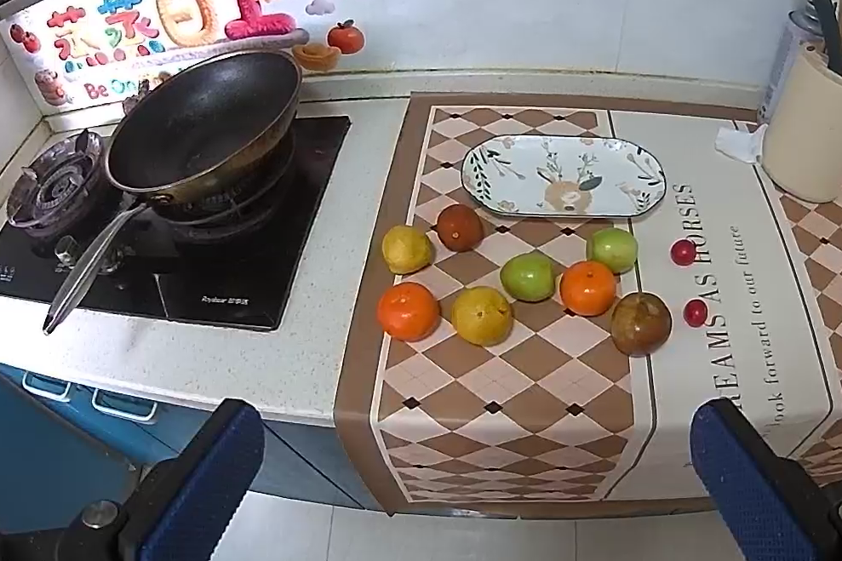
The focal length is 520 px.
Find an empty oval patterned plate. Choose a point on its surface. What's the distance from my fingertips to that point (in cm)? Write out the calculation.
Where the fingertips would meet: pixel (474, 385), depth ≈ 13.1 cm
Empty oval patterned plate: pixel (563, 179), depth ≈ 71.6 cm
Ahead = object depth - fingertip depth = 71.6 - 13.1 = 58.5 cm
Right of the fingertips ≈ 12.2 cm
Down from the fingertips ≈ -13.2 cm
Straight-line distance = √(ahead² + right² + down²) = √(58.5² + 12.2² + (-13.2)²) = 61.2 cm
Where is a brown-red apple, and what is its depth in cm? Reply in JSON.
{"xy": [639, 323], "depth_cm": 51.6}
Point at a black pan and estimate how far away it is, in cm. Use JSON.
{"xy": [205, 122], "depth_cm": 73.0}
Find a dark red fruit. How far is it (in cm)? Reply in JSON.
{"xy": [459, 226], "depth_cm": 61.5}
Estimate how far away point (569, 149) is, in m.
0.740
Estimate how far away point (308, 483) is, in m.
0.870
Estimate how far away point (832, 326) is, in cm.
54.8
